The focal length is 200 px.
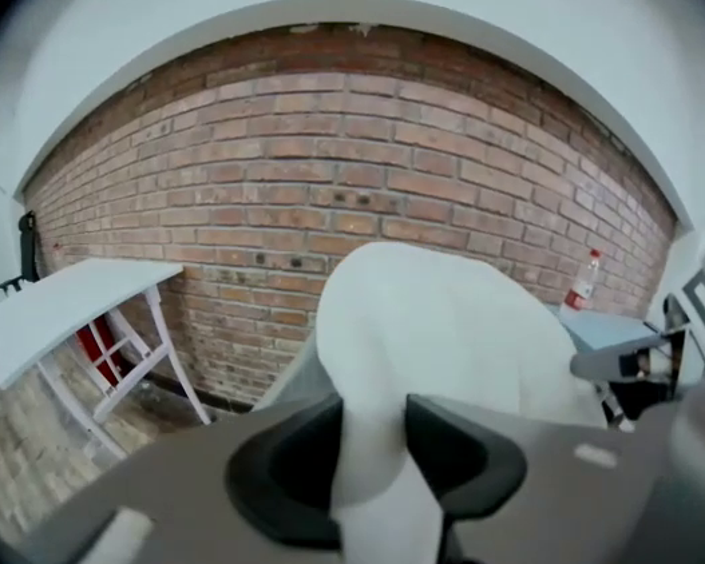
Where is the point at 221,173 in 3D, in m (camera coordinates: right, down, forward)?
(-0.364, -0.306, 0.481)

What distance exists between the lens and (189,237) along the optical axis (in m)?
0.550

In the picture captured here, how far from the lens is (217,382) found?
0.773 metres

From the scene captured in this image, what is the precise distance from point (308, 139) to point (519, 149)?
0.556 meters

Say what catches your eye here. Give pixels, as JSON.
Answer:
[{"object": "cushion", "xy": [381, 496]}]

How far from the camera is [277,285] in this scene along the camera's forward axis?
58.2 centimetres

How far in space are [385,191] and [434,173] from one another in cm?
13.0

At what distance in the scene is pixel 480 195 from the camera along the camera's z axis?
1.485 ft

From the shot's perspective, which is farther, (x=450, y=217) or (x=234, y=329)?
(x=234, y=329)

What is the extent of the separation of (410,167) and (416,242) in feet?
0.621

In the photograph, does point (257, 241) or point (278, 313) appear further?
point (278, 313)

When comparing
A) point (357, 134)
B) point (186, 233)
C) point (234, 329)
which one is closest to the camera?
point (357, 134)

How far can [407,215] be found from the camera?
0.490 meters

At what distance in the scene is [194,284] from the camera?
1.982 feet

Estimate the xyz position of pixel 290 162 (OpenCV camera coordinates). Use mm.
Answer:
(-156, -301, 465)

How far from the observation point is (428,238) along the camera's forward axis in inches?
19.83

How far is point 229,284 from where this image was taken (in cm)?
59.3

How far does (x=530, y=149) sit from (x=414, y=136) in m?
0.341
